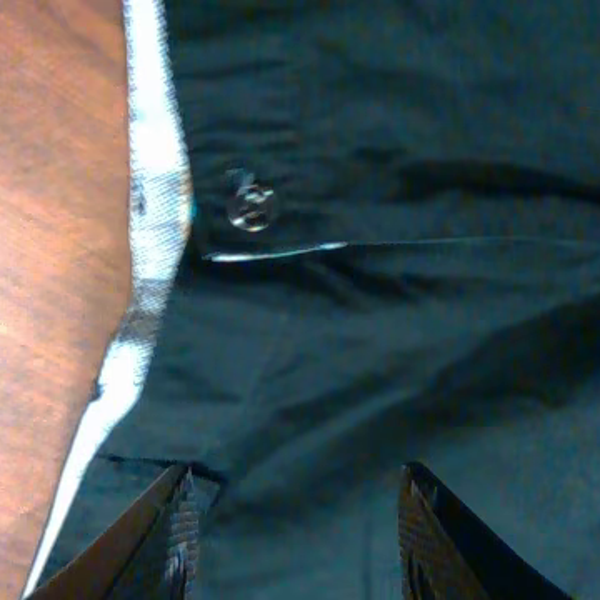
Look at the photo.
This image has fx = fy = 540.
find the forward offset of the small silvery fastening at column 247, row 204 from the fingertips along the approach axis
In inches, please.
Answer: 4.6 in
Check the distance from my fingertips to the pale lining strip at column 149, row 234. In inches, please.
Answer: 4.9 in
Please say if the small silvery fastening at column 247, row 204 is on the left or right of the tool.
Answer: left
